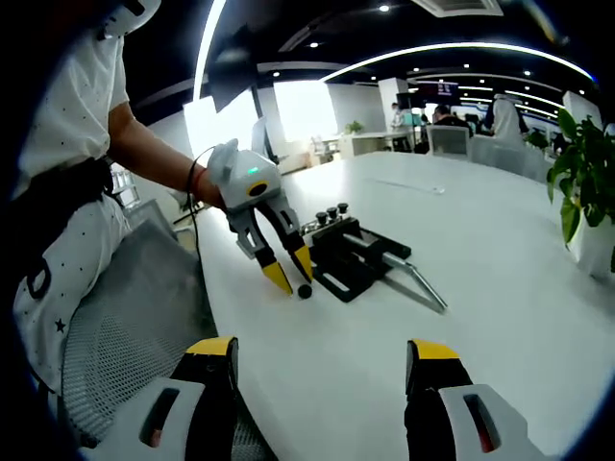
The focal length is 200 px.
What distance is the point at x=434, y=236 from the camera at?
317 millimeters
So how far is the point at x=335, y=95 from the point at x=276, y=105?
1750 millimeters
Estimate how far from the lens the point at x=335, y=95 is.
4565 millimeters
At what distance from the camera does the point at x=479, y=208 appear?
367 millimeters
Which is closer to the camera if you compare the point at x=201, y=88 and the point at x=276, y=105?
the point at x=201, y=88
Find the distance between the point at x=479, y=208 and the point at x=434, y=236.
197 millimeters
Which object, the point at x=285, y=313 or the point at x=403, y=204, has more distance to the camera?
the point at x=403, y=204
